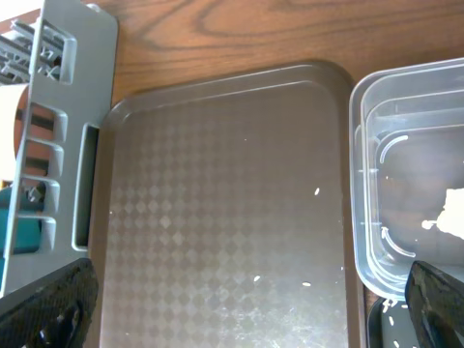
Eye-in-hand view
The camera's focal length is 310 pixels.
how far is the brown tray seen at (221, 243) in front of gripper along the direction its pointing
Give it in metres.
0.187 meters
